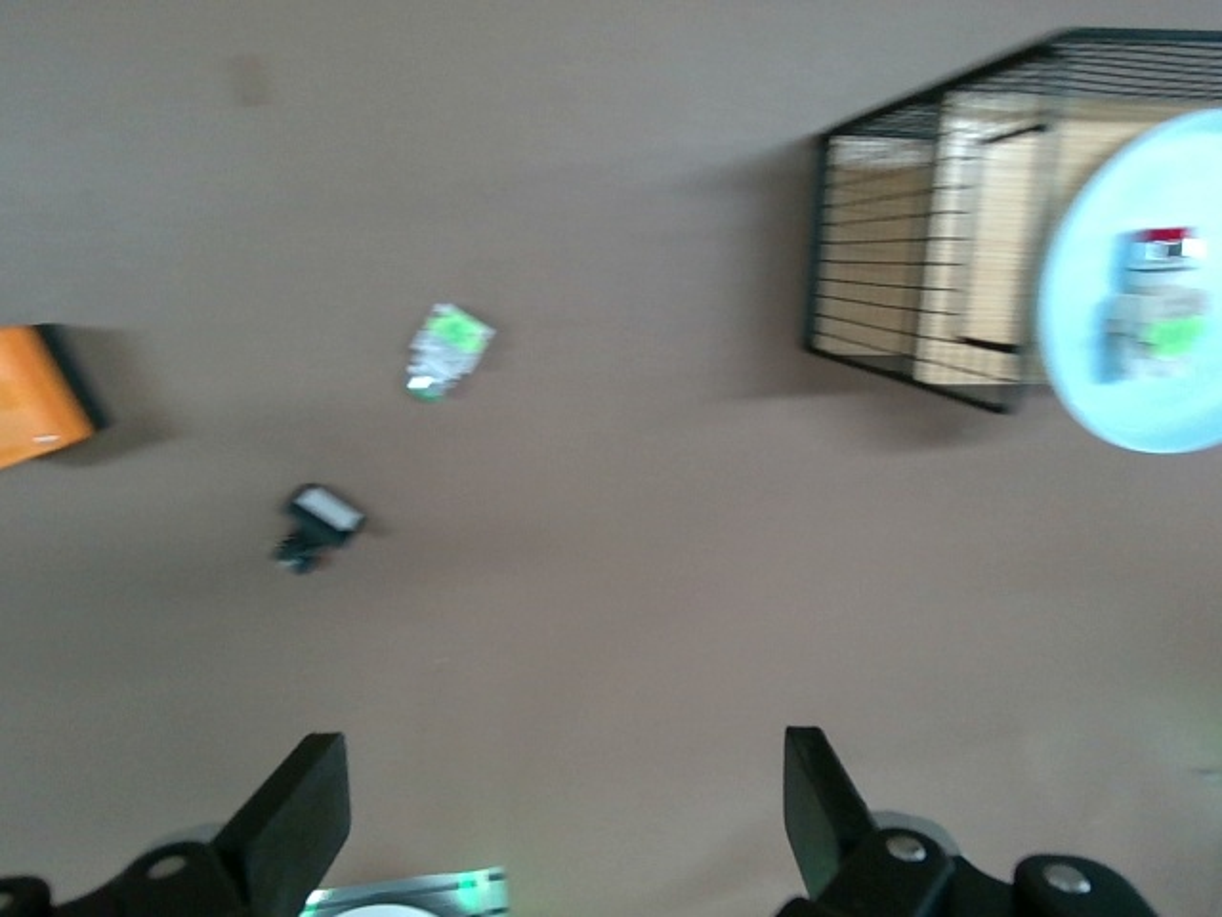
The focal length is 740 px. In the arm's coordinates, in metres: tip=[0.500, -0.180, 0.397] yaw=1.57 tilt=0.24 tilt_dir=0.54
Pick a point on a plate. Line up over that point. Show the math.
Plate: pixel (1165, 180)
Going straight down, the gripper lands at: (535, 396)
Offset right in the picture ≈ 0.341 m
Offset up in the picture ≈ 0.136 m
Picture right, in the arm's axes = (cos(yaw), sin(yaw)) = (cos(1.57), sin(1.57)) = (0.001, 1.000)
Picture up, in the arm's axes = (-sin(yaw), cos(yaw)) = (-1.000, 0.001)
Move = offset right · picture right + offset up · picture up = 0.341 · (0.001, 1.000) + 0.136 · (-1.000, 0.001) = (-0.136, 0.341) m
New position = tip + move = (0.500, -0.180) + (-0.136, 0.341) = (0.364, 0.161) m
Distance to move = √((-0.136)² + 0.341²) = 0.367 m
Lined up before the move (within 0.02 m)? 0.367 ≥ 0.02, so no
